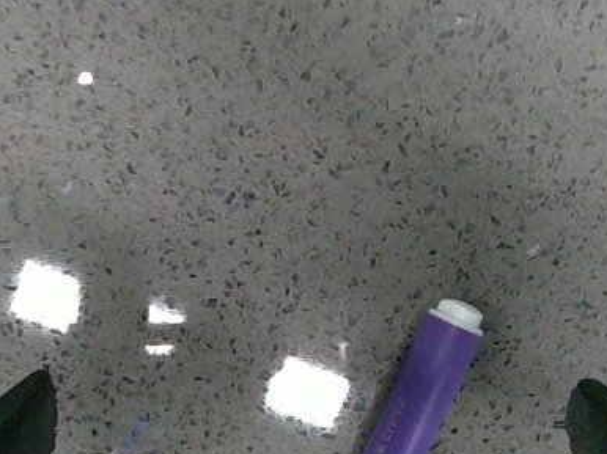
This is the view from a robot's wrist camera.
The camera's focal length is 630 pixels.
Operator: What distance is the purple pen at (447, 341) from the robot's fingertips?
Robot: The purple pen at (447, 341) lies roughly 3 inches from the fingertips.
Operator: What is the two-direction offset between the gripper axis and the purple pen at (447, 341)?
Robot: Aligning the claw with the purple pen at (447, 341) in the tool frame takes 2 inches right and 1 inch down.
